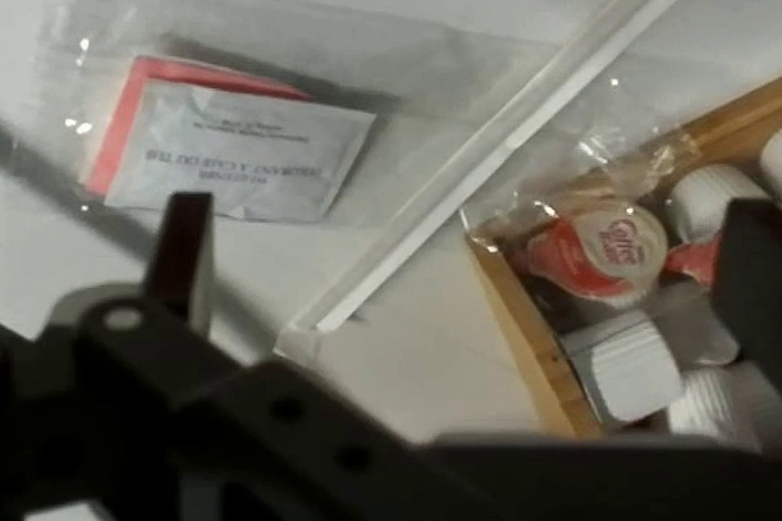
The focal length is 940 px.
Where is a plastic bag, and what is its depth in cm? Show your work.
Location: (288, 106)
Edge pixels: (39, 73), (454, 149)
Size in the image = √((454 - 39)² + (149 - 73)²) = 422 px
Real size ≈ 12.0 cm
Depth = focal length × real size / size in the image = 940 × 12.0 / 422 = 26.7 cm
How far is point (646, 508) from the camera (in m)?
0.087
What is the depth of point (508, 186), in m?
0.294
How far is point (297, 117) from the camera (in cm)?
24.9
